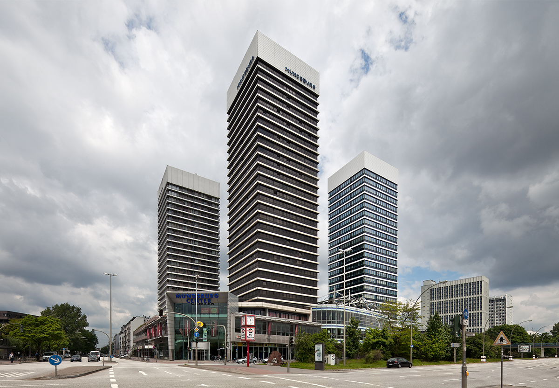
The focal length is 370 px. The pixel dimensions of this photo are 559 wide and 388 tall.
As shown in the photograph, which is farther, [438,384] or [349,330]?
[349,330]

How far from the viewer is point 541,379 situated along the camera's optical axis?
94.9 ft

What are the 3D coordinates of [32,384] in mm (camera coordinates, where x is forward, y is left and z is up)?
(19656, 13182, -10175)

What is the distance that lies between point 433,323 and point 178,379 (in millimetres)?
50724

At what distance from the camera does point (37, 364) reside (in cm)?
5606

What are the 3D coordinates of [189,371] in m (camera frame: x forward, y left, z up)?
(34.41, 8.37, -16.55)

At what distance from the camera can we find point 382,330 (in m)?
55.3

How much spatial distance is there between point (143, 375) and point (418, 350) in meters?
47.9

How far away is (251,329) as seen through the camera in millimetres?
49562

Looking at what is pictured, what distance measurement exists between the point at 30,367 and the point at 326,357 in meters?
35.5

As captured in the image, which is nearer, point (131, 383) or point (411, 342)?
point (131, 383)

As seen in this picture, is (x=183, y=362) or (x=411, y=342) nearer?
(x=411, y=342)

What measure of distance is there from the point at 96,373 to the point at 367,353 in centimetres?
3677

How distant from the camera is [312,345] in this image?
49.3 meters

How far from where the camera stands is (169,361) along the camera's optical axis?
79375 mm

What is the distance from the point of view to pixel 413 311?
64.3 meters

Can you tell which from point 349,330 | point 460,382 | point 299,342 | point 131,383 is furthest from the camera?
point 349,330

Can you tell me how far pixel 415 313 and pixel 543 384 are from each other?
41901 mm

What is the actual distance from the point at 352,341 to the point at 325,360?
1256cm

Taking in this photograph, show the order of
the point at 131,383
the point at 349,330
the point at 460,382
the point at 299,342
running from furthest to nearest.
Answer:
the point at 349,330, the point at 299,342, the point at 460,382, the point at 131,383

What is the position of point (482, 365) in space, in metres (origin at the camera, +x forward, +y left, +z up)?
(54.06, -29.83, -25.18)

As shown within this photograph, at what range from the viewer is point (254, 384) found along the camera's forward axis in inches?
814

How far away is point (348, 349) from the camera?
58156 mm
